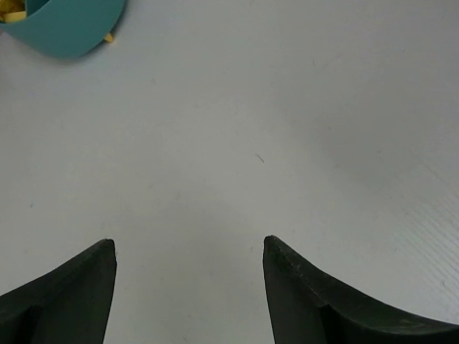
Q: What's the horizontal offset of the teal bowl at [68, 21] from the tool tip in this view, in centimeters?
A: Left by 12.8 cm.
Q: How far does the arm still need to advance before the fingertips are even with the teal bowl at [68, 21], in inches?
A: 12.0 in.
